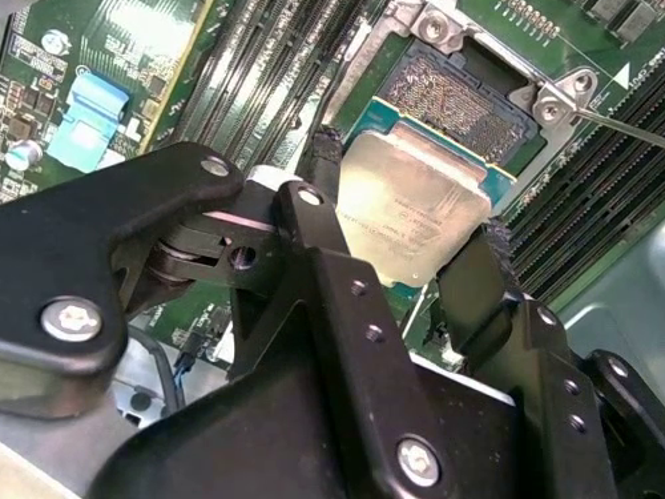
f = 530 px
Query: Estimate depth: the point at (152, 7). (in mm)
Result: 164
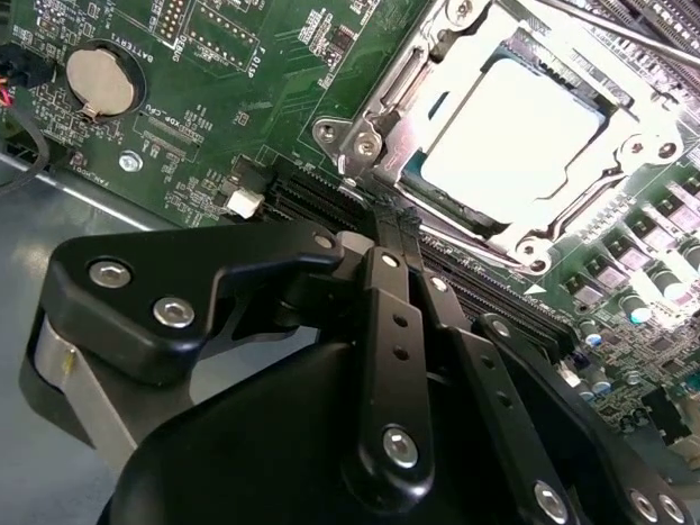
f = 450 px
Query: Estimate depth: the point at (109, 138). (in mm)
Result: 150
